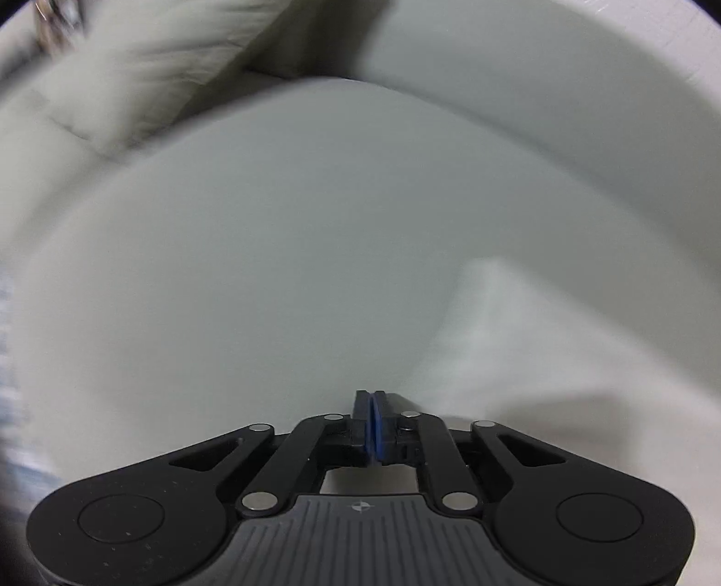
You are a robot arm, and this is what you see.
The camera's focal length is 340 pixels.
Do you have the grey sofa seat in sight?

yes

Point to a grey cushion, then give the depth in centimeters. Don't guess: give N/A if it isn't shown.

x=144, y=64, 30.8cm

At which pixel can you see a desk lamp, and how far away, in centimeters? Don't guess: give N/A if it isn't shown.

N/A

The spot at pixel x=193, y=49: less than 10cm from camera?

no

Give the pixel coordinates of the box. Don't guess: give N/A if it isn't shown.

N/A

